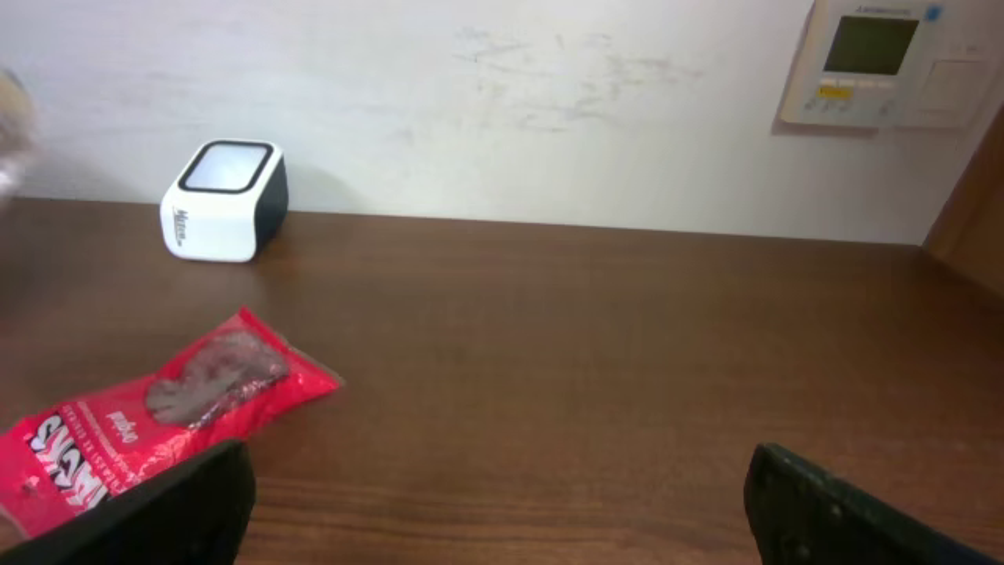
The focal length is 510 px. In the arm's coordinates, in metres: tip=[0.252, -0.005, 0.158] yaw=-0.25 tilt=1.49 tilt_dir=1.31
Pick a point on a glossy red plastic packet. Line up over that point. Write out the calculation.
Glossy red plastic packet: pixel (85, 449)
Where the gripper would land: below the picture
Error right in the picture ≈ -0.195 m
Error up in the picture ≈ 0.108 m
Picture right, in the arm's axes = (cos(yaw), sin(yaw)) = (cos(-0.25), sin(-0.25)) = (0.969, -0.247)
Picture up, in the arm's axes = (-sin(yaw), cos(yaw)) = (0.247, 0.969)
Move = error right × picture right + error up × picture up = -0.195 × (0.969, -0.247) + 0.108 × (0.247, 0.969) = (-0.162, 0.153) m
Goal = tip + move = (0.252, -0.005) + (-0.162, 0.153) = (0.090, 0.148) m
Distance to move = √((-0.162)² + 0.153²) = 0.223 m
Lined up before the move (within 0.02 m)? 0.223 ≥ 0.02, so no
